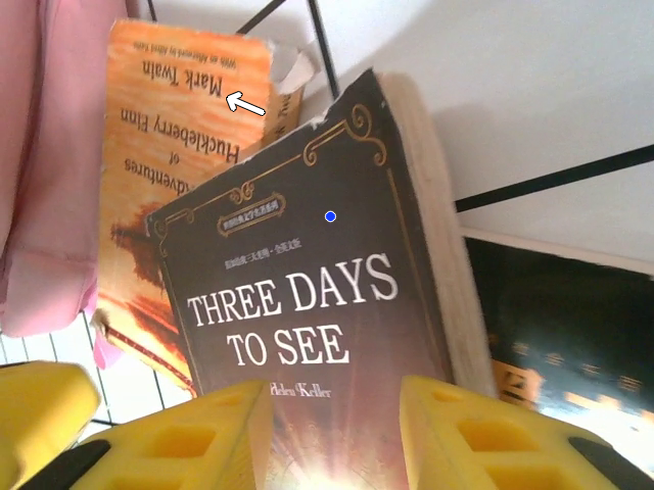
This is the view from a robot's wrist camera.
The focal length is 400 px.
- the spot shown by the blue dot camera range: 0.121m
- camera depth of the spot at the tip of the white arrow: 0.158m
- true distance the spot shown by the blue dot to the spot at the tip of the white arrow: 0.073m
